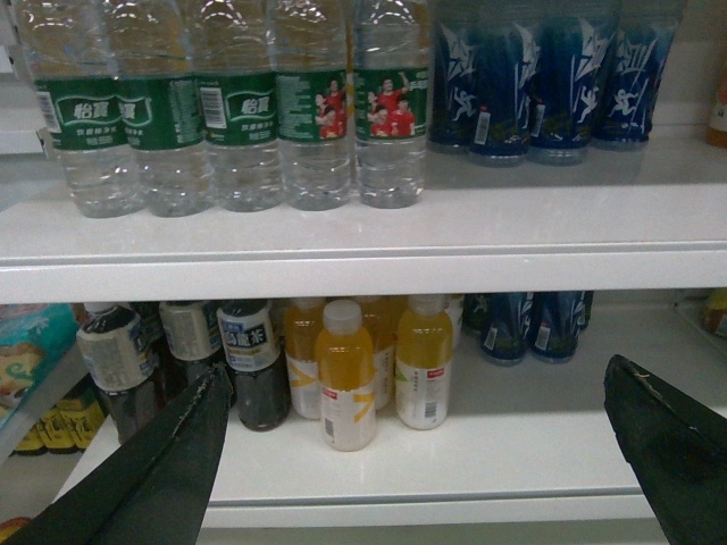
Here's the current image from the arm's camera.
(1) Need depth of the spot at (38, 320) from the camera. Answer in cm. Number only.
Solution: 61.2
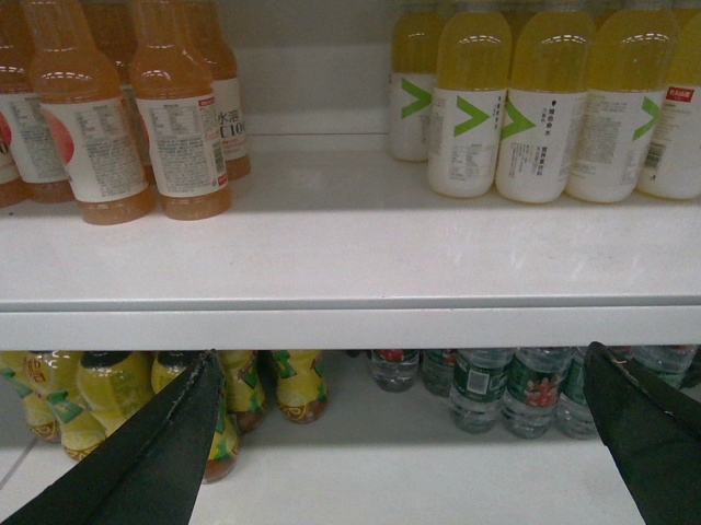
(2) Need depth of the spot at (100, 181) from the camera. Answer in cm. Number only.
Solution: 37.0
